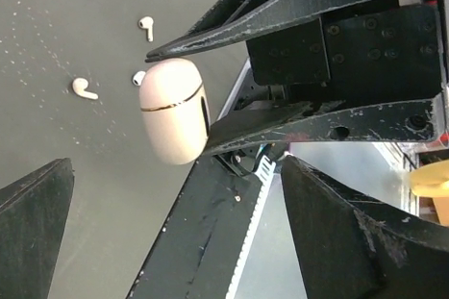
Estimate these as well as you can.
Operator question: is the white earbud seen at [79, 85] on the right of the gripper?
A: No B: Yes
Answer:
A
Looking down the gripper's axis, how far ahead of the tips is the glossy cream gold-rimmed charging case seen at [173, 99]?
Answer:
19 mm
Let me know the depth of the white earbud seen at [79, 85].
A: 595 mm B: 402 mm
Answer:
B
Give me the side offset to the glossy cream gold-rimmed charging case seen at [173, 99], measured from the fingertips.
Answer:
left by 1 mm
